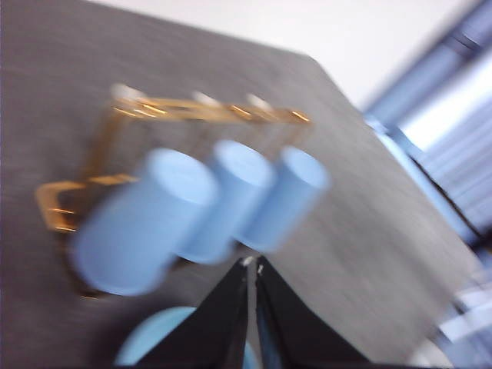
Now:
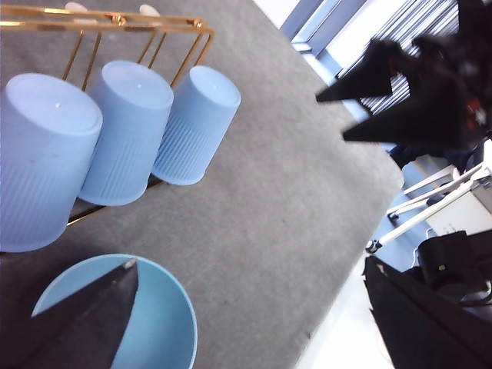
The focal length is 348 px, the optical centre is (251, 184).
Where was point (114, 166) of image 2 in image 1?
[210, 228]
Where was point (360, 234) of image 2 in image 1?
[427, 322]
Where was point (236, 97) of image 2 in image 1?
[321, 176]
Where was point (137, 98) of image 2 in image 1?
[241, 174]
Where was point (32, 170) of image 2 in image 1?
[155, 227]
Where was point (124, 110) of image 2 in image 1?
[229, 182]
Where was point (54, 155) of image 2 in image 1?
[174, 217]
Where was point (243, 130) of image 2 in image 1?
[315, 201]
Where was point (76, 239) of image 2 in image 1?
[163, 288]
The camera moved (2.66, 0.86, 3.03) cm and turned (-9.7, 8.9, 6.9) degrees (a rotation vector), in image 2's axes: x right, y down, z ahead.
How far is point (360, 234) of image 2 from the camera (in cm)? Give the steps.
Match in image 1: (427, 322)
Lens distortion: small
Without the rotation = (427, 322) rotated by (9.7, -8.9, -6.9) degrees = (368, 235)
Shift in x = 368 − 360 = 8 px, too small to triangulate
Depth by eye ≈ 62.6 cm
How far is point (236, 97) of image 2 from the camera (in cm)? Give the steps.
Match in image 1: (321, 176)
Lens distortion: small
Without the rotation = (321, 176) rotated by (9.7, -8.9, -6.9) degrees = (262, 112)
Shift in x = 262 − 236 = 26 px
Pixels from centre = 262 − 251 = 11 px
Depth = (focal length × move right − pixels from centre × move ahead) / shift = (348 × 2.66 − 11 × 3.03) / 26 = (925.68 − 33.33) / 26 = 892.35 / 26 = 34.3 cm
